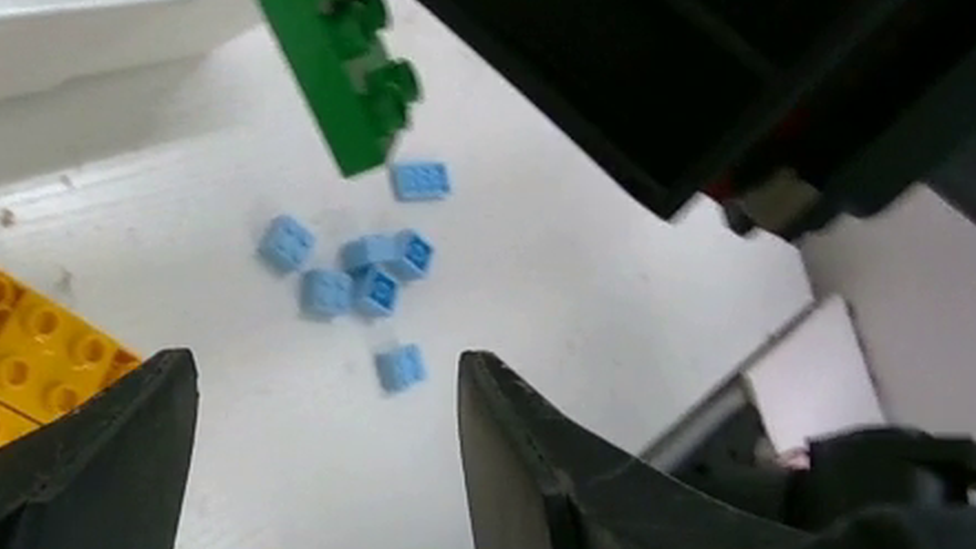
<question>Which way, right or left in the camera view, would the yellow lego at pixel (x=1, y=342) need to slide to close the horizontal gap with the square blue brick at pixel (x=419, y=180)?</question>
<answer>right</answer>
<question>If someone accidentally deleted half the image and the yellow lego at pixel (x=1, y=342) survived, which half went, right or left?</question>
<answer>right</answer>
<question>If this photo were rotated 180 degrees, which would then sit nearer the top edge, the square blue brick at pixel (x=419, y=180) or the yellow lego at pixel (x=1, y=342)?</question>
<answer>the yellow lego</answer>
